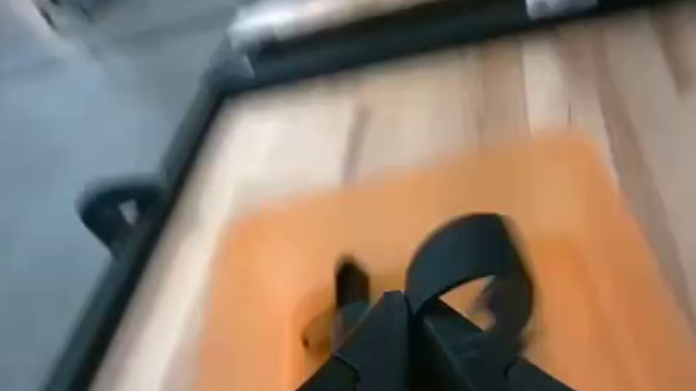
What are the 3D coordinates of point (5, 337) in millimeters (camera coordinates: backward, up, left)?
(-1756, -496, 1194)

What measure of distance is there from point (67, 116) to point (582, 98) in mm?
2977

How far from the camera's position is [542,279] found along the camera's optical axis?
255 millimetres

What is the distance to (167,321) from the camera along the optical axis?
33.0cm

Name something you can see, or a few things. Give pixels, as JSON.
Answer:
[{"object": "black rubber band", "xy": [475, 253]}]

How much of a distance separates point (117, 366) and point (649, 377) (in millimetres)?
299

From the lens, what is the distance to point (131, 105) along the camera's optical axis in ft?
8.54

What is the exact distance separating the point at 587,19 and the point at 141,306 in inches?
15.19

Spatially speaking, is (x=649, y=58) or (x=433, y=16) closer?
(x=649, y=58)

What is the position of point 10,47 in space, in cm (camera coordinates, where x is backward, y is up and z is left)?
(-388.4, 110.1, 251.7)

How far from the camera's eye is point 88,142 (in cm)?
249.5

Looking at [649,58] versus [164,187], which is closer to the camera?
[649,58]

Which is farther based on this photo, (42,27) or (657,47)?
(42,27)

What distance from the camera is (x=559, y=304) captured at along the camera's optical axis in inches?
9.56

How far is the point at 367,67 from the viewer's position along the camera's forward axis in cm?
44.6

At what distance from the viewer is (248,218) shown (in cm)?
27.6

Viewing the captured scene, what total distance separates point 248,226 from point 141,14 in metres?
3.60

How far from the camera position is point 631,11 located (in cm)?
37.0
